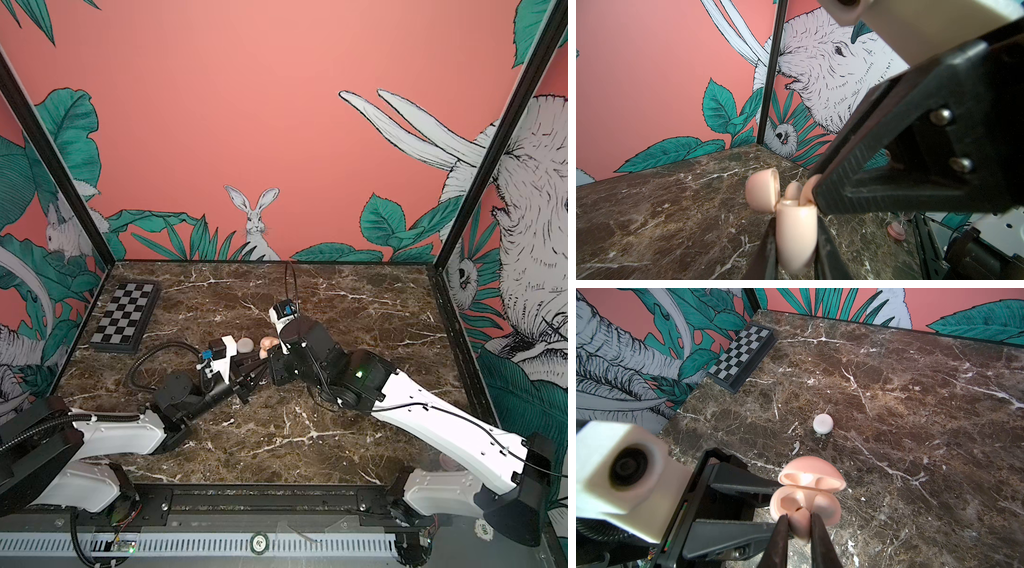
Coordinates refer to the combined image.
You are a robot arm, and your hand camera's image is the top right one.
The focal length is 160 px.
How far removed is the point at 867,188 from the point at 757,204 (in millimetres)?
55

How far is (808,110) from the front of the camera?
0.74 meters

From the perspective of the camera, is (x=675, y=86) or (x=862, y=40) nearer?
(x=675, y=86)

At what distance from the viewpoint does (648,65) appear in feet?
1.41

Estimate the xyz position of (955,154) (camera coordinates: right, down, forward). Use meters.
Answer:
(0.068, 0.008, 0.067)

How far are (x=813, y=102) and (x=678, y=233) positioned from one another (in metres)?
0.61

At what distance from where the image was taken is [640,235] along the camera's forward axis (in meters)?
0.29

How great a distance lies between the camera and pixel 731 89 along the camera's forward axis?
66.6 cm

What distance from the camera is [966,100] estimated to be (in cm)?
6.1

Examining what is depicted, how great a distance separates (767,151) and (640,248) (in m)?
0.52

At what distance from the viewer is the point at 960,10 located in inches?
2.73

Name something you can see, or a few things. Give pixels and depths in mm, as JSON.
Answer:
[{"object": "pink charging case", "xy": [795, 244], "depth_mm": 69}]

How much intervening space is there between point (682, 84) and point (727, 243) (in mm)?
467

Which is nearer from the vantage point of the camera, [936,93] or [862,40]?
[936,93]

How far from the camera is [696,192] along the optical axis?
0.42 meters

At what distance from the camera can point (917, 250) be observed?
41.1 centimetres

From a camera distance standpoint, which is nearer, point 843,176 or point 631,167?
point 843,176

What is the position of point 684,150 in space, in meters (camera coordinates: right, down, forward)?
(-0.403, 0.053, 0.573)
